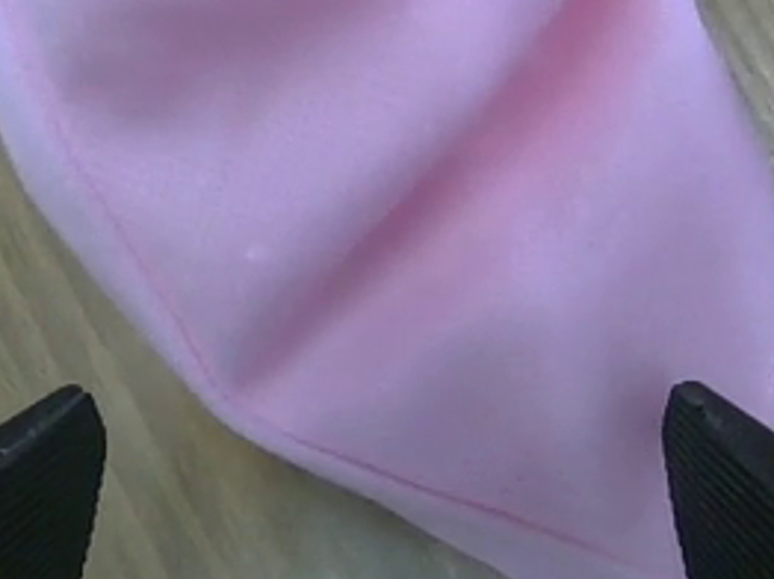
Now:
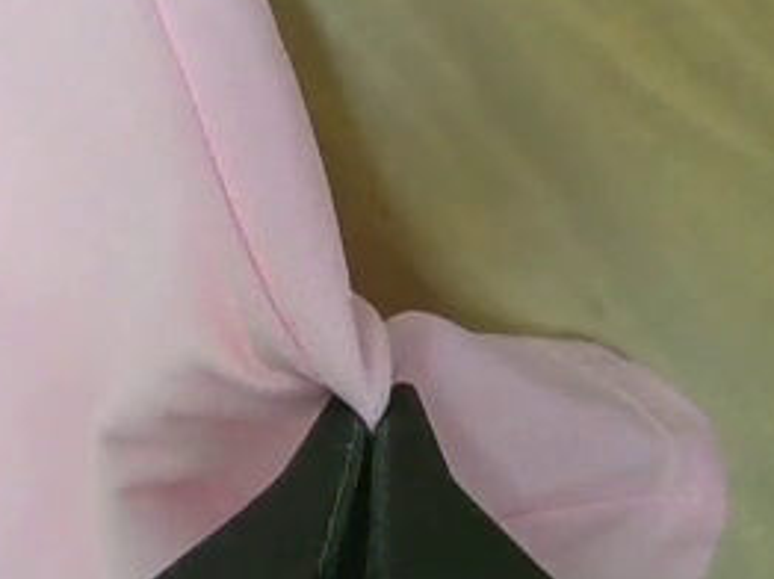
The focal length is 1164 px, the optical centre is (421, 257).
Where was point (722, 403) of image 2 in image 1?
out of view
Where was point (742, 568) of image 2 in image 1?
out of view
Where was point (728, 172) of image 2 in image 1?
out of view
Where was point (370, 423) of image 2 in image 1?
on the gripper
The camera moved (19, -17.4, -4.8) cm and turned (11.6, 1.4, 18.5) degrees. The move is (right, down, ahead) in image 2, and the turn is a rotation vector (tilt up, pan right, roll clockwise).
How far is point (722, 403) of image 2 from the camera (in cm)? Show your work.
Same point in image 1: out of view, so can't triangulate
Depth ~ 22.5 cm
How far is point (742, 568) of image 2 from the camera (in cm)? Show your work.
Same point in image 1: out of view, so can't triangulate
Depth ~ 22.4 cm
